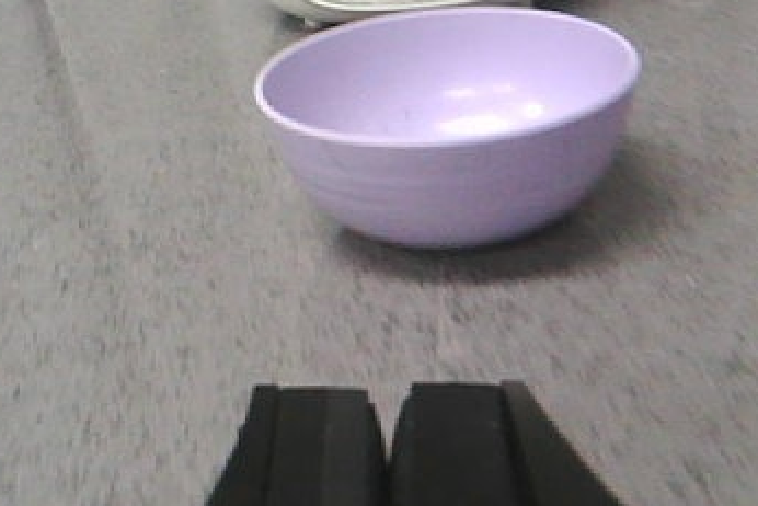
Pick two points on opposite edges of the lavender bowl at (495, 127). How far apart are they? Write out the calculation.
Actual size ≈ 11.2 cm
Edge pixels: (272, 127), (621, 127)
Apparent size = 621 − 272 = 349 px
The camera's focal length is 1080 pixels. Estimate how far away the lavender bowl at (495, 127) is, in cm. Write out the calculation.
Depth = focal length × actual size ÷ apparent size = 1080 × 11.2 ÷ 349 = 34.7 cm
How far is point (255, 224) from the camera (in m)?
0.412
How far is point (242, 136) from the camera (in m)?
0.494
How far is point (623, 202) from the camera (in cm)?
39.9
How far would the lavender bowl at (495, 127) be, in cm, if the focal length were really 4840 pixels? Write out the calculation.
Depth = focal length × actual size ÷ apparent size = 4840 × 11.2 ÷ 349 = 155.3 cm
